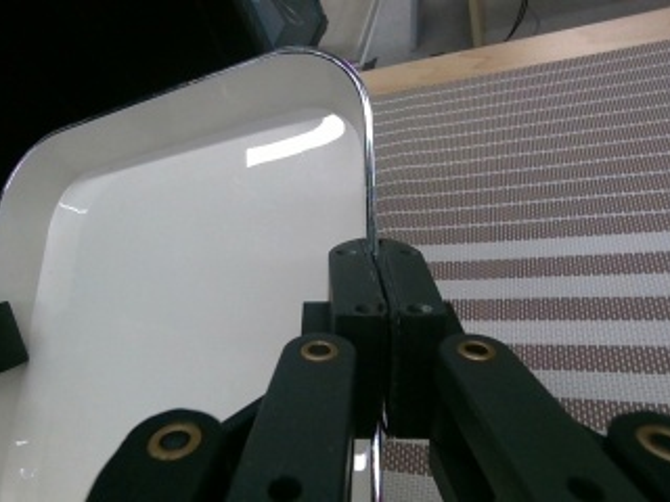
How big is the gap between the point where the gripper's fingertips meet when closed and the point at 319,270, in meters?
0.03

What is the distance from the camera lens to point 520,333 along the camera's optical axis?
0.20m

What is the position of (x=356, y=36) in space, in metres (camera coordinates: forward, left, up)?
(1.676, -0.081, 0.793)

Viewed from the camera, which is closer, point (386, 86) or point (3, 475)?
point (3, 475)

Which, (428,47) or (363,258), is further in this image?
(428,47)

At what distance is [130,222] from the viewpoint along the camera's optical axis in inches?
7.29

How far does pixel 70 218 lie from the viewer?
193 mm

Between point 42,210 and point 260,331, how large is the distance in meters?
0.12

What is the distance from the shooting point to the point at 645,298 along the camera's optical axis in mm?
185

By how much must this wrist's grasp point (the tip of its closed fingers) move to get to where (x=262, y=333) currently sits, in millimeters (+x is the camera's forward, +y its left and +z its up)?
(28, 31, -19)

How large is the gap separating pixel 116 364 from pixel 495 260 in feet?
0.56

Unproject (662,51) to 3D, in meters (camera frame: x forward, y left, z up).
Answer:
(0.267, -0.194, 0.118)

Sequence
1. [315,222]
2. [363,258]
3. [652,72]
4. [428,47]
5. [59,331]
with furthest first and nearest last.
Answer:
[428,47]
[652,72]
[59,331]
[315,222]
[363,258]

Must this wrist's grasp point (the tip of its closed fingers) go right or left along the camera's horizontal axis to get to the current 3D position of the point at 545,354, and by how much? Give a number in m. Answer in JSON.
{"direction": "right", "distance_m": 0.078}

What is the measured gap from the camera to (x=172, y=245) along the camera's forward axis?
175 millimetres

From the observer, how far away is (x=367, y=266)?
0.301ft

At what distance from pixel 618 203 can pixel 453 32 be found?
1514 millimetres

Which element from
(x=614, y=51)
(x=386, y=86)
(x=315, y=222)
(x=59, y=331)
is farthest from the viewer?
(x=386, y=86)

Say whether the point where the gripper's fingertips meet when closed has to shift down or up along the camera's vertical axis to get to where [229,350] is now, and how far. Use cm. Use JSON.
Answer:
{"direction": "down", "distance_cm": 2.5}

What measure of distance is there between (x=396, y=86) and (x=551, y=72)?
10.7 centimetres

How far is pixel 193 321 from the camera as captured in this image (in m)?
0.16

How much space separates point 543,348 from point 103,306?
0.580ft

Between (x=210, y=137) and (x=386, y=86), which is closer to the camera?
(x=210, y=137)

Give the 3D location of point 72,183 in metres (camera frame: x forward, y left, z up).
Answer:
(0.197, 0.115, 0.030)

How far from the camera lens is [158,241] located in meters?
0.18

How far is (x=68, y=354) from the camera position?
171mm

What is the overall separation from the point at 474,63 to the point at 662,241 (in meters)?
0.19
